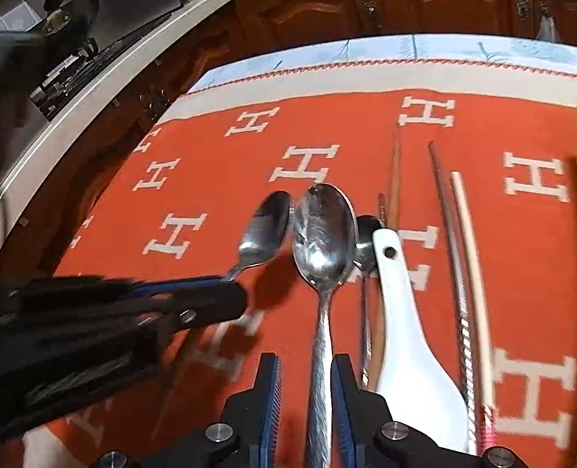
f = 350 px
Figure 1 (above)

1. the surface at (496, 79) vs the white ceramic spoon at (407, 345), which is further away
surface at (496, 79)
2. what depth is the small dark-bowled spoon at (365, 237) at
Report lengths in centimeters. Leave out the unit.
19.6
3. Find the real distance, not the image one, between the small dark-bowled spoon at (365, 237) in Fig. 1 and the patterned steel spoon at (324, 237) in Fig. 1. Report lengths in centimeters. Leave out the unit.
2.6
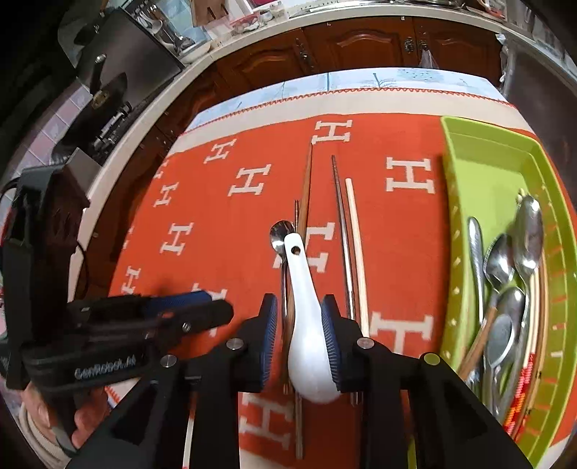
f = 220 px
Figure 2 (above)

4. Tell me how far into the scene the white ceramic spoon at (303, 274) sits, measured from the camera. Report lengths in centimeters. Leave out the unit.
16.1
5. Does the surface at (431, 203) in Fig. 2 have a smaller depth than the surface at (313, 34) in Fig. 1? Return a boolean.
true
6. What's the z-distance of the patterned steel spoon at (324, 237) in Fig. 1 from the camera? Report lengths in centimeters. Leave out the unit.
18.7
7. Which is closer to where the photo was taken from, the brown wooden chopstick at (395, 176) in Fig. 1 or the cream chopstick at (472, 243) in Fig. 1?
cream chopstick
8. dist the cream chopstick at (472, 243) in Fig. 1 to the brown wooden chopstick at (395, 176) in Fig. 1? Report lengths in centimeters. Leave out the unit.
7.7
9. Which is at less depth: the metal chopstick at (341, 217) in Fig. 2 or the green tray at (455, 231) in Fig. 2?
green tray
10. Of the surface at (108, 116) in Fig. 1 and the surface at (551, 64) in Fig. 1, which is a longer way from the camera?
surface at (108, 116) in Fig. 1
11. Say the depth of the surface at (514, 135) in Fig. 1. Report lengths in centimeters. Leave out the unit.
22.4
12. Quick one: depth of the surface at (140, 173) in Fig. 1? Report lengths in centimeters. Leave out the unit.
37.6
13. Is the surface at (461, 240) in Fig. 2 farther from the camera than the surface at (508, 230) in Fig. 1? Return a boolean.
false
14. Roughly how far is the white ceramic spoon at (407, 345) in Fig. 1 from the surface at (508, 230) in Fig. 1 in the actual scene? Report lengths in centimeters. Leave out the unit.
9.8
